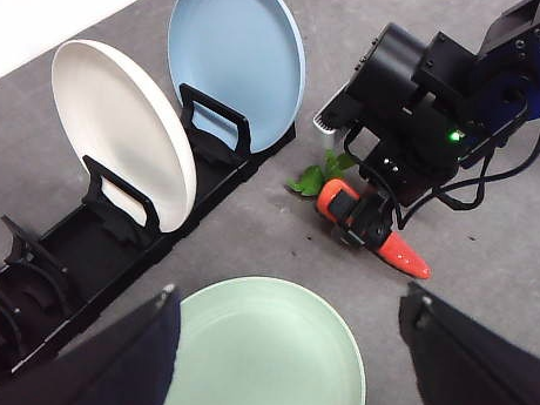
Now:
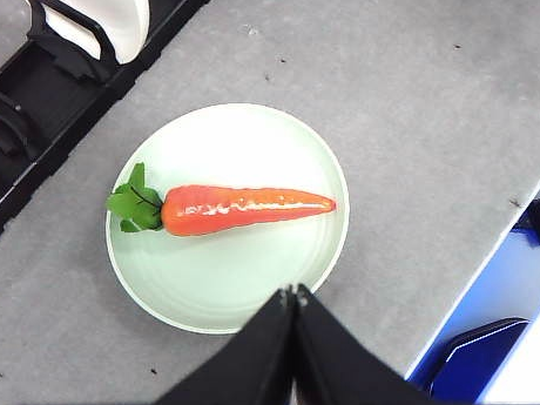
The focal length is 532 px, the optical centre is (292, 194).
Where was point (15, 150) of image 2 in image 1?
[52, 306]
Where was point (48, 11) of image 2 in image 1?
[105, 182]
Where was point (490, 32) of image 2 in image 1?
[502, 228]
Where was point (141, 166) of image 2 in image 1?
hidden
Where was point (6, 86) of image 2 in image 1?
[55, 244]
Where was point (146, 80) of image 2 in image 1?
[182, 247]
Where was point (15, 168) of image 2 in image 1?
[49, 324]
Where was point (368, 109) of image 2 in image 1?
[387, 291]
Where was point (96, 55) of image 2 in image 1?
[142, 223]
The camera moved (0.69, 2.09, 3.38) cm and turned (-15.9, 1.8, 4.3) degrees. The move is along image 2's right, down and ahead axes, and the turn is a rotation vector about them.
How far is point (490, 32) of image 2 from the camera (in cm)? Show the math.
Match in image 1: (502, 228)
Lens distortion: small
Without the rotation = (502, 228) rotated by (15.9, -1.8, -4.3) degrees = (484, 63)
Parallax in y = 63 − 32 = 31 px
Pixels from centre = 63 − 194 = -131 px
Depth = (focal length × move down − pixels from centre × move ahead) ÷ parallax = (532 × 2.09 − (-131) × 3.38) ÷ 31 = (1111.88 − (-442.78)) ÷ 31 = 1554.66 ÷ 31 = 50.2 cm
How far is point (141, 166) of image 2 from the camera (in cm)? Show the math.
Match in image 1: hidden, so can't triangulate
Estimated depth ≈ 43.0 cm
